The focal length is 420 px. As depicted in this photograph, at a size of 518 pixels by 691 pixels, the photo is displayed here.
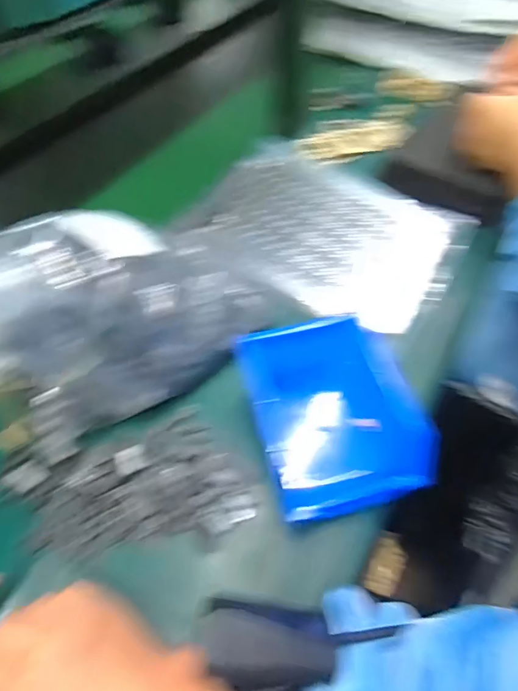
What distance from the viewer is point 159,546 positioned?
31.2 cm

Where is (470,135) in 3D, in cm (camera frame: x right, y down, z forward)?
(23.7, -23.5, 46.8)

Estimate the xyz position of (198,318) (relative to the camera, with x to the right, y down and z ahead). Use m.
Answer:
(-0.053, -0.023, 0.362)

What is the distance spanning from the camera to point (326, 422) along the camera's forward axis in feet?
1.163

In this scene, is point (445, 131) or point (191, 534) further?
point (445, 131)

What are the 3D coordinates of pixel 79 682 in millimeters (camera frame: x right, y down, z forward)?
(-91, 171, 212)

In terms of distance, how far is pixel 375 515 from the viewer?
0.311m

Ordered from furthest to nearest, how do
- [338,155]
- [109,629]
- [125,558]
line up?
[338,155] > [125,558] > [109,629]

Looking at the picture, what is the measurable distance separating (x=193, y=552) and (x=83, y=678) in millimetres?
115

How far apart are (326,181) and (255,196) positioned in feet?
0.318

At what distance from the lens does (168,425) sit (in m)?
0.355

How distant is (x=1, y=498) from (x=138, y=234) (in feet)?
0.771

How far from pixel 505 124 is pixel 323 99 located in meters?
0.302

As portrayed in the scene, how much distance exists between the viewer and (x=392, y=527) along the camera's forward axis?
0.721m

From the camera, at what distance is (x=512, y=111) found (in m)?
0.431

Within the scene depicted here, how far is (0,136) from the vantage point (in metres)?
0.632

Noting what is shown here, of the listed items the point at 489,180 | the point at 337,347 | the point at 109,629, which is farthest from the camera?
the point at 489,180

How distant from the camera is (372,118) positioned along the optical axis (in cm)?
63.0

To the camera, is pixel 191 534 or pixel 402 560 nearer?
pixel 191 534

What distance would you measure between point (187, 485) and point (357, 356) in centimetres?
17.2

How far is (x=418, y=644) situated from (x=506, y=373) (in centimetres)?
44.5

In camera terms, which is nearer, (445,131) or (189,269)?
(189,269)

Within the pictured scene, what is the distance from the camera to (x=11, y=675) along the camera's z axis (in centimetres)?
21.0
